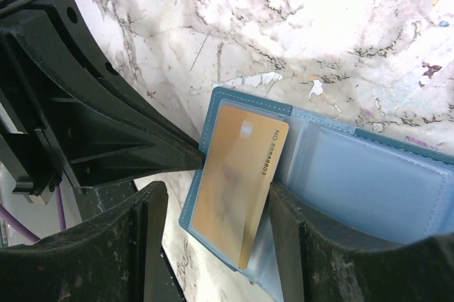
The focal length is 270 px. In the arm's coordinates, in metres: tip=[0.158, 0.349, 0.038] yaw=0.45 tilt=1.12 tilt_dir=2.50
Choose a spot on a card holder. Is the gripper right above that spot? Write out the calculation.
Card holder: at (407, 192)
Going straight down, the gripper lands at: (236, 185)
Offset right in the picture ≈ 0.085 m
Offset up in the picture ≈ 0.001 m
Picture right, in the arm's axes = (cos(yaw), sin(yaw)) = (cos(0.45), sin(0.45)) = (0.900, 0.435)
Picture up, in the arm's axes = (-sin(yaw), cos(yaw)) = (-0.435, 0.900)
Move = offset right * picture right + offset up * picture up = 0.085 * (0.900, 0.435) + 0.001 * (-0.435, 0.900) = (0.076, 0.038) m
Target = tip + move = (0.158, 0.349) + (0.076, 0.038) = (0.234, 0.387) m
Length of the move = sqrt(0.076^2 + 0.038^2) = 0.085 m
Lined up (within 0.02 m)? 0.085 >= 0.02, so no
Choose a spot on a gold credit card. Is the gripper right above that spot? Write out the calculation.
Gold credit card: at (250, 134)
Going straight down, the gripper lands at: (236, 185)
Offset right in the picture ≈ 0.011 m
Offset up in the picture ≈ 0.029 m
Picture right, in the arm's axes = (cos(yaw), sin(yaw)) = (cos(0.45), sin(0.45)) = (0.900, 0.435)
Picture up, in the arm's axes = (-sin(yaw), cos(yaw)) = (-0.435, 0.900)
Move = offset right * picture right + offset up * picture up = 0.011 * (0.900, 0.435) + 0.029 * (-0.435, 0.900) = (-0.003, 0.031) m
Target = tip + move = (0.158, 0.349) + (-0.003, 0.031) = (0.155, 0.380) m
Length of the move = sqrt((-0.003)^2 + 0.031^2) = 0.031 m
Lined up (within 0.02 m)? 0.031 >= 0.02, so no
